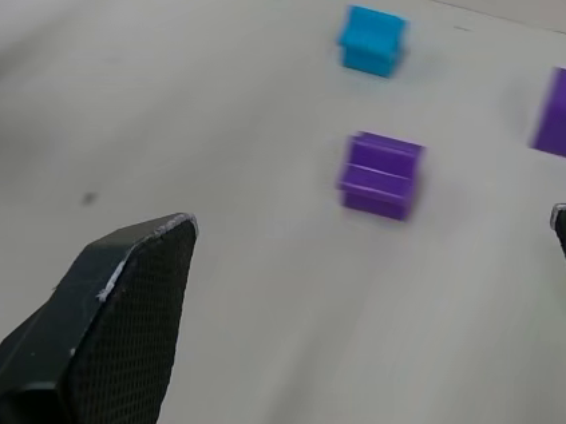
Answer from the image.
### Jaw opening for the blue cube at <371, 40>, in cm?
It's about 3.3 cm across.

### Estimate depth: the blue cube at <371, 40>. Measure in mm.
Around 277 mm.

